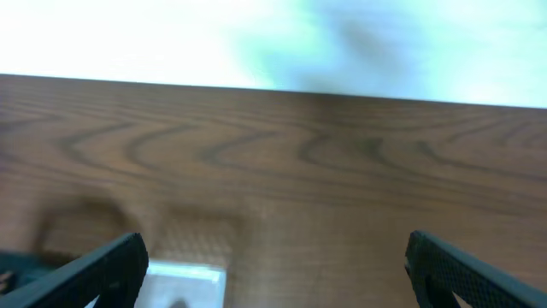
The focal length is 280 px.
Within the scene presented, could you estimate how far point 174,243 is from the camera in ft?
1.16

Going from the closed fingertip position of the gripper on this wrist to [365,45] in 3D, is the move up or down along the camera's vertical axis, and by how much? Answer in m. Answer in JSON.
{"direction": "up", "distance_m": 0.154}

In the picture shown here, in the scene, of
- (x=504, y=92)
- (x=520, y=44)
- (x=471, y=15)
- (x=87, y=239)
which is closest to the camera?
(x=471, y=15)

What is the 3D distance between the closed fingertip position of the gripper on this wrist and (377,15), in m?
0.26

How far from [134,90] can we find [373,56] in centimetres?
33.8

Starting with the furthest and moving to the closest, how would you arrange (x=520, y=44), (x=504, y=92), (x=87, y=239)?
1. (x=504, y=92)
2. (x=87, y=239)
3. (x=520, y=44)

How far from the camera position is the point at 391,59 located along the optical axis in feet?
1.07

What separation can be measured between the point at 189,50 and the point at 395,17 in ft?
0.77

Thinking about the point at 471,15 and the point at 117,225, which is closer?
the point at 471,15

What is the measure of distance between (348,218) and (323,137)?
11.6 cm

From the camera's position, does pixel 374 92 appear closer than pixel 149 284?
No

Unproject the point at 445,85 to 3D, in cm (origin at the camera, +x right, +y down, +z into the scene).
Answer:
(23.4, -9.0, 36.8)

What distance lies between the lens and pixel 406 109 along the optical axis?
0.41 meters

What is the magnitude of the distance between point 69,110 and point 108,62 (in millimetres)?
98

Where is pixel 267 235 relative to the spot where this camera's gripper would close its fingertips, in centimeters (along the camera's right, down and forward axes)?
(-0.4, 7.2, 26.1)

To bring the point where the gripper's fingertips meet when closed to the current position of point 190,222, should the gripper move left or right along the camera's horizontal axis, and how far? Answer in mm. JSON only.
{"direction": "left", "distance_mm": 105}

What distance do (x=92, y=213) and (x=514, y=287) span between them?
421 millimetres

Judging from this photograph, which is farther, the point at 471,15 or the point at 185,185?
the point at 185,185

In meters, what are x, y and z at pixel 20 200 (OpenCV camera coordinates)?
(-0.334, 0.064, 0.367)

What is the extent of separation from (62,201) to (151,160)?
4.96 inches

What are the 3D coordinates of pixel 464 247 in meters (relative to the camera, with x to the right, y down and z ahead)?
(0.248, 0.122, 0.352)

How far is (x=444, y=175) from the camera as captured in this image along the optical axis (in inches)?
14.94

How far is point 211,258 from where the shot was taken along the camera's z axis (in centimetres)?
34.7

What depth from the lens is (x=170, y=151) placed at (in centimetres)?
38.8

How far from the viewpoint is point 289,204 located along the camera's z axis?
1.207 feet

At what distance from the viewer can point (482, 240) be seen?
355 mm

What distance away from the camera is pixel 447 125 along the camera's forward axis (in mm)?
401
